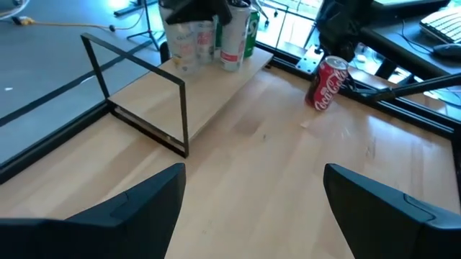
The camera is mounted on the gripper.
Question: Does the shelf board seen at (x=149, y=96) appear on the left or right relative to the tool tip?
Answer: Left.

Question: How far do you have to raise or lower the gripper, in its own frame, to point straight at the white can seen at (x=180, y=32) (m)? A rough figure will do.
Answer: 0.08 m up.

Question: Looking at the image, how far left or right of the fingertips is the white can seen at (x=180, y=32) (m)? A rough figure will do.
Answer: 0.11 m left.

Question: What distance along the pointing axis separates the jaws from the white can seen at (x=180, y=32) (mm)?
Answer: 392 mm.

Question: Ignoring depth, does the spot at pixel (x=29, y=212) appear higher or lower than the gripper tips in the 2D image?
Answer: Lower.

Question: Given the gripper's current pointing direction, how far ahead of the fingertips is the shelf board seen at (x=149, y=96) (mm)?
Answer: 384 mm.

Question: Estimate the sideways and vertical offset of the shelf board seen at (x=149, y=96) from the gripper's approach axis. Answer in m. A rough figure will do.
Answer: 0.19 m left, 0.04 m down.

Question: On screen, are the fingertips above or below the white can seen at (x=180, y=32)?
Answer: Below.

